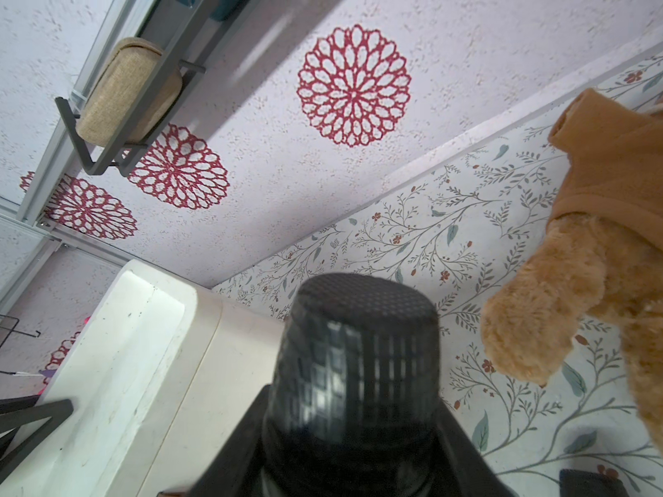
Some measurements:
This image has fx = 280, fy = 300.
Input: teddy bear visible?
Output: yes
